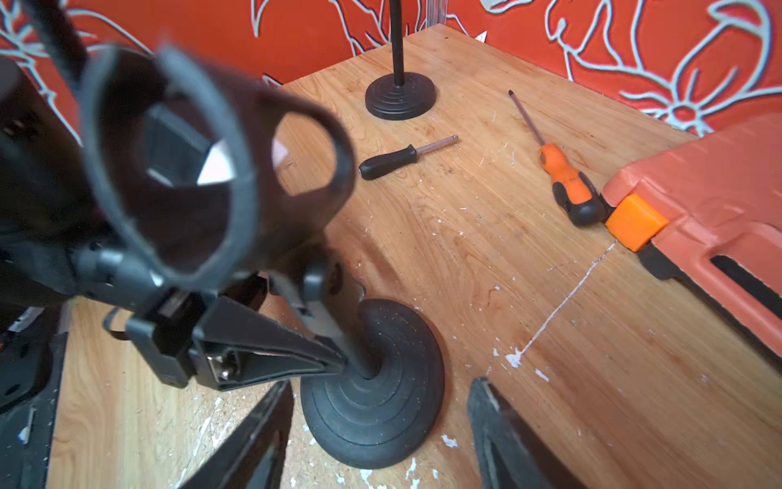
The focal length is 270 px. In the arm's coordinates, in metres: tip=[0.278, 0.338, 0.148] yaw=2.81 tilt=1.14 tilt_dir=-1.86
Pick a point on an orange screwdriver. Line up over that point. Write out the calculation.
Orange screwdriver: pixel (562, 169)
Spot straight below the gripper: (399, 435)
Error right in the picture ≈ 0.184 m
Error up in the picture ≈ 0.219 m
Picture right, in the arm's axes = (cos(yaw), sin(yaw)) = (cos(2.81), sin(2.81)) = (-0.946, 0.326)
Picture up, in the arm's axes = (-sin(yaw), cos(yaw)) = (-0.326, -0.946)
Move = error right × picture right + error up × picture up = 0.184 × (-0.946, 0.326) + 0.219 × (-0.326, -0.946) = (-0.245, -0.147) m
New position = tip + move = (0.278, 0.338) + (-0.245, -0.147) = (0.033, 0.191) m
Length of the move = √((-0.245)² + (-0.147)²) = 0.286 m
Lined up to begin with (within 0.02 m)? 0.286 ≥ 0.02, so no
